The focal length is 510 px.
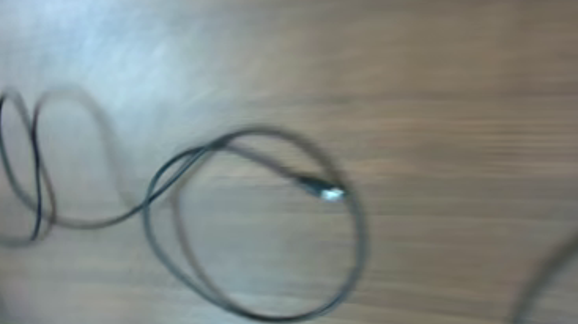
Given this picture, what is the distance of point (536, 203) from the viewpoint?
299 millimetres

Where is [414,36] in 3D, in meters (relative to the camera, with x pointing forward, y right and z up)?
(0.297, 0.072, 0.072)

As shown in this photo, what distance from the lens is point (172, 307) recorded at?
389 mm

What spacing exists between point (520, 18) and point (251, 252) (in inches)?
8.76

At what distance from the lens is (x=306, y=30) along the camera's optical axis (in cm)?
31.4

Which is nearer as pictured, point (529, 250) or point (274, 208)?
point (529, 250)

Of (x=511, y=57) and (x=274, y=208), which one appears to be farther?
(x=274, y=208)

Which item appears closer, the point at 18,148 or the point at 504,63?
the point at 504,63

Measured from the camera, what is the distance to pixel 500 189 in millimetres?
303

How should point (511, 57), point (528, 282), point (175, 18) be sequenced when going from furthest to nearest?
point (175, 18), point (528, 282), point (511, 57)

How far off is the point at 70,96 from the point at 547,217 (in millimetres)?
330

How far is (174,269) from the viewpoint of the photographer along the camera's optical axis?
381 millimetres

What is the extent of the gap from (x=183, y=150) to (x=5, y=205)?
6.95 inches

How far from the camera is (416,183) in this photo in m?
0.316

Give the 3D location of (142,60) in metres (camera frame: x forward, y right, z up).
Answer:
(0.350, -0.101, 0.070)

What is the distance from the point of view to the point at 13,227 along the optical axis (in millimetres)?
417

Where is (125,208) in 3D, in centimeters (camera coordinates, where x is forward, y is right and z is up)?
(38.1, -12.3, -3.5)

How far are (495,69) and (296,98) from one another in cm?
11.7

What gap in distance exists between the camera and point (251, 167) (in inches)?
13.57

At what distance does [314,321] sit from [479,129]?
170 mm

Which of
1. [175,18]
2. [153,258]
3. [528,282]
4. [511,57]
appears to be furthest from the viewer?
[153,258]

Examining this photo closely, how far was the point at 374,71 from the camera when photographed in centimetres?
30.9

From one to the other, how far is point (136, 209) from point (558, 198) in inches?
11.08
